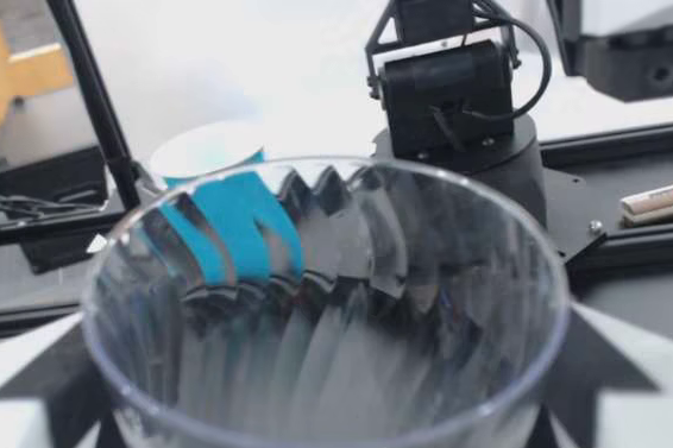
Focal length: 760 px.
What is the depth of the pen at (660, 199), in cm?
58.8
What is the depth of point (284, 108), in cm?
82.9
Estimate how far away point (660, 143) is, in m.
0.683
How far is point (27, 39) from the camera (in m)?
3.713
